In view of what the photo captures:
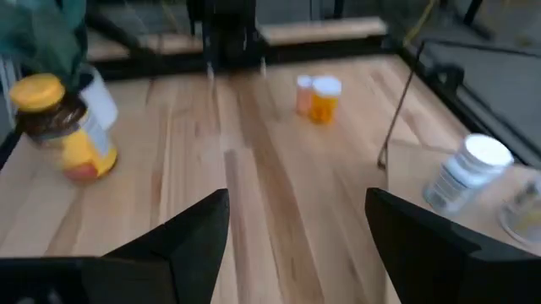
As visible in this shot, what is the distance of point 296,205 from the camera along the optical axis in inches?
13.86

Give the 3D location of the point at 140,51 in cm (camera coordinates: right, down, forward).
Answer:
(-24.5, -18.3, 49.4)

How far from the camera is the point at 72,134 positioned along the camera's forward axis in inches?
12.31

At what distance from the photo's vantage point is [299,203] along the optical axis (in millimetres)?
354

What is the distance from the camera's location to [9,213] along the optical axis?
338mm

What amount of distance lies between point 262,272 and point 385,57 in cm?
52.5

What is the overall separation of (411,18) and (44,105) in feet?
10.573

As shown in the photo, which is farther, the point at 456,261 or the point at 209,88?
the point at 209,88

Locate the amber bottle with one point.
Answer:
(63, 127)

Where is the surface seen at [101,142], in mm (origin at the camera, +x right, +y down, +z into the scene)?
(-228, -14, 356)

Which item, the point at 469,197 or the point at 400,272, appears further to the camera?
the point at 469,197

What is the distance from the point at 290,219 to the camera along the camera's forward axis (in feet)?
1.113

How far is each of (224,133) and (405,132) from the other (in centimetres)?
29.4

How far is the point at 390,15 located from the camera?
109.81 inches

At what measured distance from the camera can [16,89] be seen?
0.936 ft

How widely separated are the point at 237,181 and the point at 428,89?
41.0 centimetres

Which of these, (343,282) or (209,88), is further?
(209,88)

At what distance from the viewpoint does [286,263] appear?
30.3 centimetres
